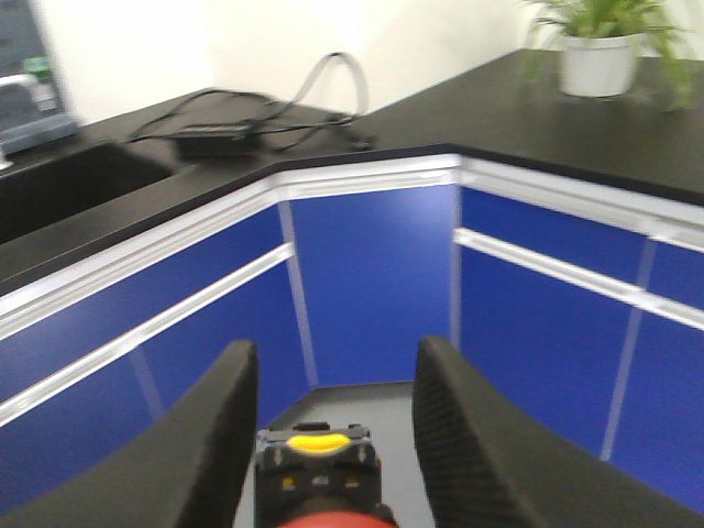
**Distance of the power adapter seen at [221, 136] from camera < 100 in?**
Yes

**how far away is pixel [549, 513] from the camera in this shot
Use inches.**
2.4 in

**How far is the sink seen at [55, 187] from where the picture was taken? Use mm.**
1358 mm

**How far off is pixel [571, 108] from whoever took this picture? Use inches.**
47.4 in

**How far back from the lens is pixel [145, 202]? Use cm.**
108.1 cm

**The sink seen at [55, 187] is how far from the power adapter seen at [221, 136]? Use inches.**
18.8 in

